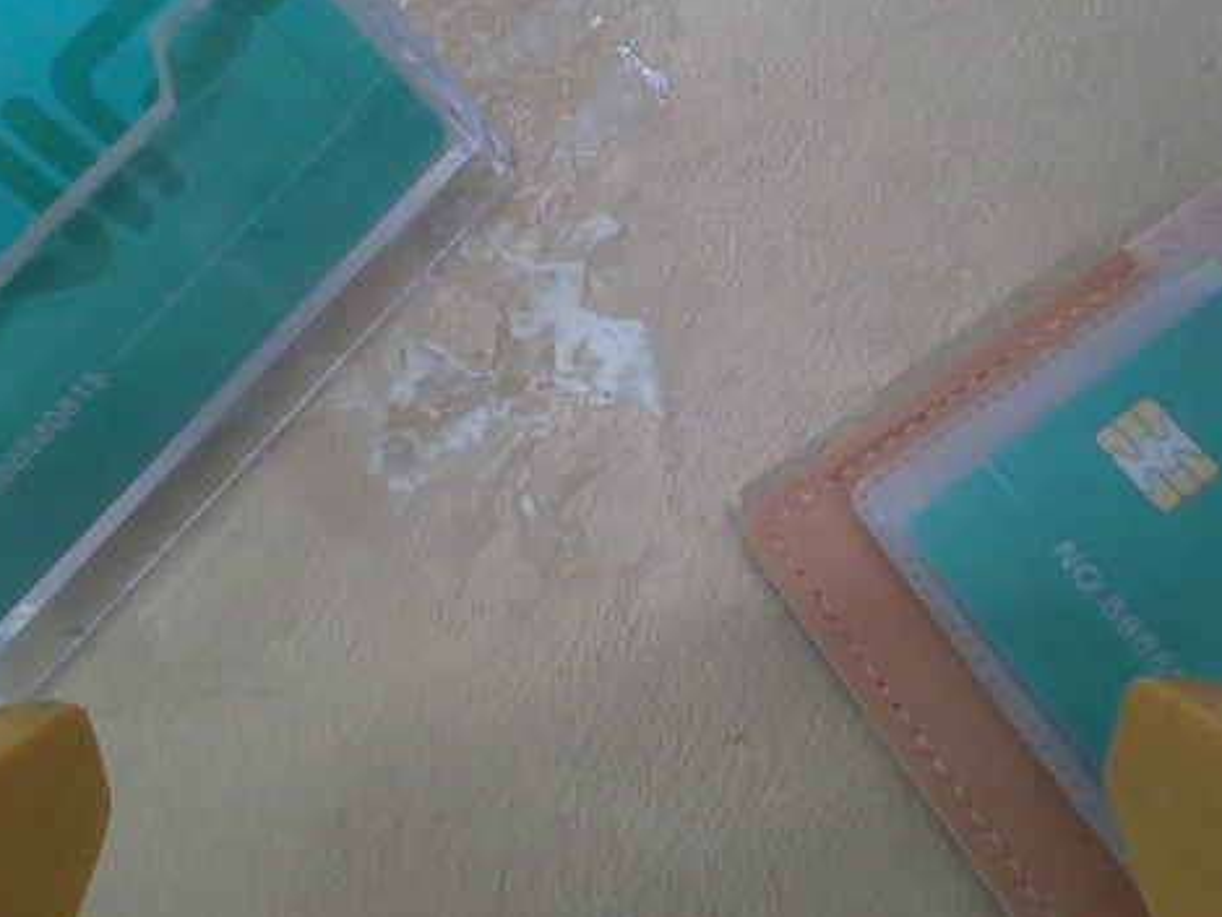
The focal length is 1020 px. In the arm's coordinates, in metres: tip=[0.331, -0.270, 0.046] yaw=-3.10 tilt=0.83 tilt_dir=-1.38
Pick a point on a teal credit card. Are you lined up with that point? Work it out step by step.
Teal credit card: pixel (1212, 514)
Going straight down, the gripper lands at: (634, 738)
Error right in the image ≈ 0.064 m
Error up in the image ≈ 0.023 m
Image right, in the arm's axes = (cos(yaw), sin(yaw)) = (cos(-3.10), sin(-3.10)) = (-0.999, -0.042)
Image up, in the arm's axes = (-sin(yaw), cos(yaw)) = (0.042, -0.999)
Move = error right × image right + error up × image up = 0.064 × (-0.999, -0.042) + 0.023 × (0.042, -0.999) = (-0.063, -0.026) m
Target = tip + move = (0.331, -0.270) + (-0.063, -0.026) = (0.268, -0.296) m
Length of the move = √((-0.063)² + (-0.026)²) = 0.068 m
Lined up (within 0.02 m)? 0.068 ≥ 0.02, so no
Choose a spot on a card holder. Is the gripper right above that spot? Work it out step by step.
Card holder: pixel (936, 689)
Going straight down, the gripper lands at: (634, 738)
Error right in the image ≈ 0.034 m
Error up in the image ≈ 0.006 m
Image right, in the arm's axes = (cos(yaw), sin(yaw)) = (cos(-3.10), sin(-3.10)) = (-0.999, -0.042)
Image up, in the arm's axes = (-sin(yaw), cos(yaw)) = (0.042, -0.999)
Move = error right × image right + error up × image up = 0.034 × (-0.999, -0.042) + 0.006 × (0.042, -0.999) = (-0.034, -0.007) m
Target = tip + move = (0.331, -0.270) + (-0.034, -0.007) = (0.297, -0.277) m
Length of the move = √((-0.034)² + (-0.007)²) = 0.035 m
Lined up (within 0.02 m)? 0.035 ≥ 0.02, so no
